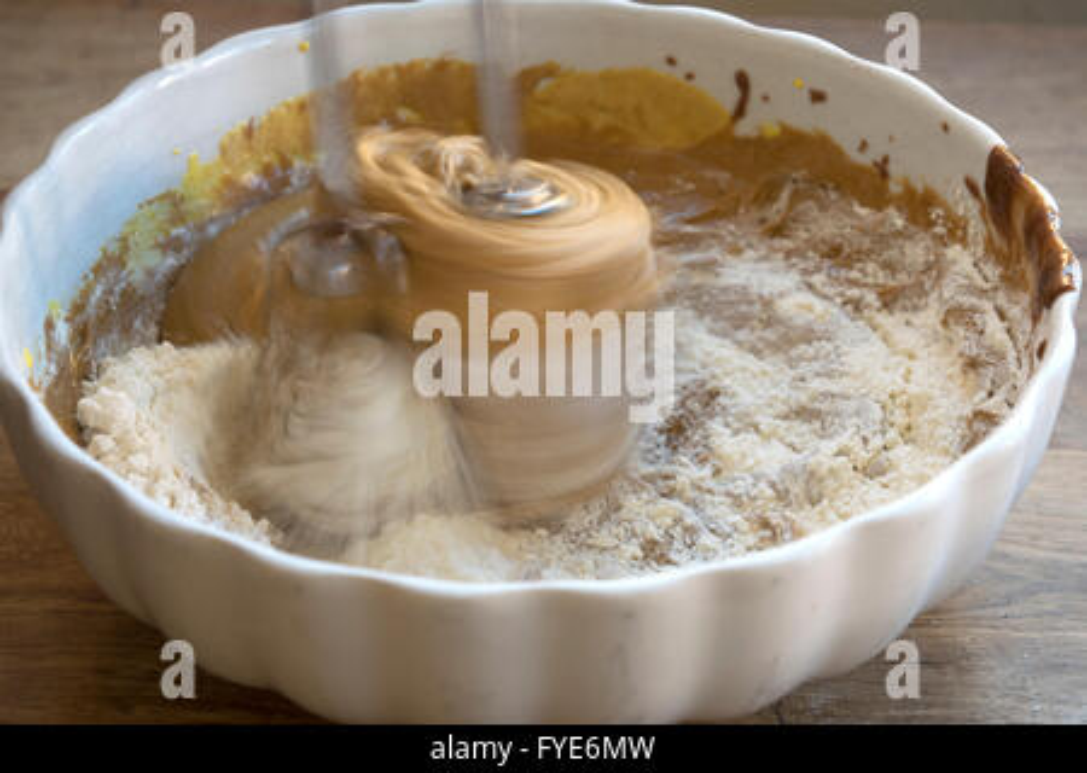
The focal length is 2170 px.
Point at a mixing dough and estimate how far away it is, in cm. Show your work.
Location: (762, 353)
Edges: (95, 455), (1022, 303)
Apparent size = √((1022 − 95)² + (455 − 303)²) = 939 px
Actual size ≈ 20.0 cm
Distance = focal length × actual size / apparent size = 2170 × 20.0 / 939 = 46.2 cm
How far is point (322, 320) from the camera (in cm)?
43.7
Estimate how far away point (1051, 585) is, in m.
0.431
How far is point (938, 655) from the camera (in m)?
0.416
